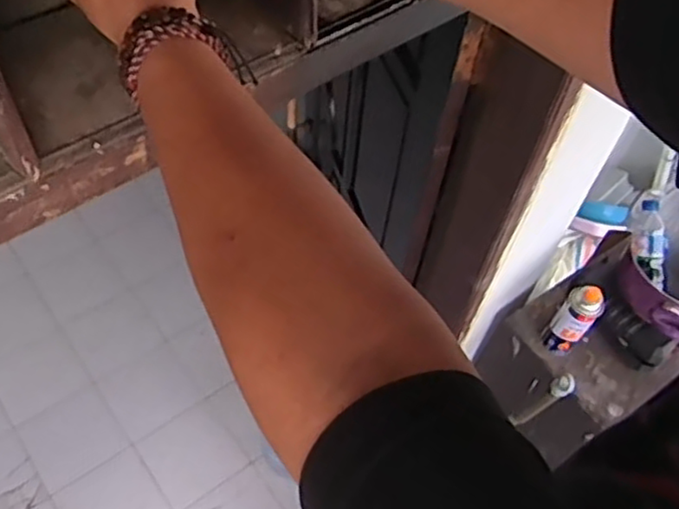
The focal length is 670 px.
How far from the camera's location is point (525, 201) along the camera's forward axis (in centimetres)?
109.0

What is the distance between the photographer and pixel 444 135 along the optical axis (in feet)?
3.518

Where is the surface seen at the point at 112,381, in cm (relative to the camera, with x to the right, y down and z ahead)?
(-81.4, 45.5, 240.5)

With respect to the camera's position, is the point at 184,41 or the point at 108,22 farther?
the point at 108,22

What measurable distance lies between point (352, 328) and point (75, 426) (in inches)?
93.59

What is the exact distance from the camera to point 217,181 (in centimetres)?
27.9

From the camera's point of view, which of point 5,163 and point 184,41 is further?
point 5,163

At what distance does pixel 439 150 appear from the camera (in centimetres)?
109.2

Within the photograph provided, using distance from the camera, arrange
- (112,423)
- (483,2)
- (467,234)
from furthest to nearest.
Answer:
(112,423) → (467,234) → (483,2)

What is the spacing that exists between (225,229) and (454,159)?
87.7 centimetres

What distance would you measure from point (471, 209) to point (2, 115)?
2.902ft

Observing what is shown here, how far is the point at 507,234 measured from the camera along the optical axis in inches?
44.07

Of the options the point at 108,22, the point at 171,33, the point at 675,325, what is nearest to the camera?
the point at 171,33

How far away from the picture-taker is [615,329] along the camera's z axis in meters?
1.435

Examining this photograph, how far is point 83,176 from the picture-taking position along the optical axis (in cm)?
41.5

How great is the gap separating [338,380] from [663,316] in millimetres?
1262

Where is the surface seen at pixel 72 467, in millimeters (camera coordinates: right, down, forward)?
(-895, 712, 2247)

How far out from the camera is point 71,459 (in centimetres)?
226.9

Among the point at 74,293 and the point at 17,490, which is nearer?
the point at 17,490

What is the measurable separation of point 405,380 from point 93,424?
7.793 feet

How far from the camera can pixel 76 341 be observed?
7.784 ft

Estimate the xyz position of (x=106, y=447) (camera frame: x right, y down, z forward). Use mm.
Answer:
(-804, 664, 2312)
